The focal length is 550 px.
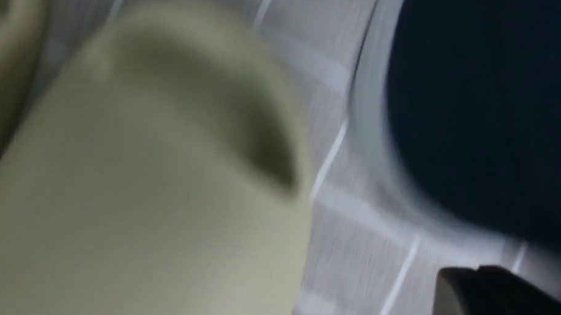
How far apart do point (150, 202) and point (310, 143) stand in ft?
0.299

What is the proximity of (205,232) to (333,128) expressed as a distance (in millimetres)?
88

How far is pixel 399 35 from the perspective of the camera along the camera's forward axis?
0.231m

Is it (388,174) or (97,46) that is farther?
(388,174)

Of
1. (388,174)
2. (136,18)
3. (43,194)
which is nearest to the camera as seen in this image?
(43,194)

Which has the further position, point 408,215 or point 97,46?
point 408,215

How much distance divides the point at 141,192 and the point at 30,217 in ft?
0.092

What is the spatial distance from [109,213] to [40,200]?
17 millimetres

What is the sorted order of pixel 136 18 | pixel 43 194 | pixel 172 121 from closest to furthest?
pixel 43 194 → pixel 172 121 → pixel 136 18

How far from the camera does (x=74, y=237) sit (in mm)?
136

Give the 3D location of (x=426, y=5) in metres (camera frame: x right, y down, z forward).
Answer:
(0.059, -0.062, 0.233)

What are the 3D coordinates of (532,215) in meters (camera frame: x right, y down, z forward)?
(0.108, 0.025, 0.245)

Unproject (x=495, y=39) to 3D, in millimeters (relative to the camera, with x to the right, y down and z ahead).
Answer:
(90, -49, 241)

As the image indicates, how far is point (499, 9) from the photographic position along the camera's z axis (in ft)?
0.790

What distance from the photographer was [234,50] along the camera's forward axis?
19.2 cm

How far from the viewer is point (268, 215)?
0.579 ft

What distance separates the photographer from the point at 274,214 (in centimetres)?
18.0

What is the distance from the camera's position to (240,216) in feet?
0.547

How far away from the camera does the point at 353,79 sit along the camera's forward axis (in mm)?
228

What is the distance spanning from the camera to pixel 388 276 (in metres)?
0.231

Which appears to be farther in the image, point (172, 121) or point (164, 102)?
point (164, 102)

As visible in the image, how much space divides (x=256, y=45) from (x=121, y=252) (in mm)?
89

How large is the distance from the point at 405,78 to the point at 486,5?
47mm
